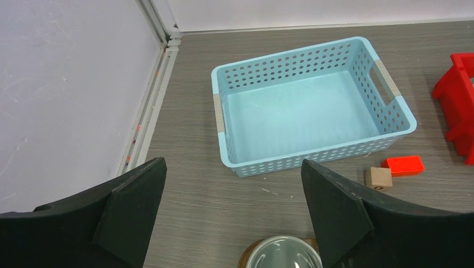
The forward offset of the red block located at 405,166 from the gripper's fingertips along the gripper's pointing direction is 12.4 centimeters.
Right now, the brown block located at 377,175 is 32.4 centimeters from the gripper tips.
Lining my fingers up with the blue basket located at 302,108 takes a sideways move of 13.5 centimeters to the right.
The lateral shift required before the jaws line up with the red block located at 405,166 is 27.3 centimeters to the right.
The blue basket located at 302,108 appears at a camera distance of 48.5 centimeters.
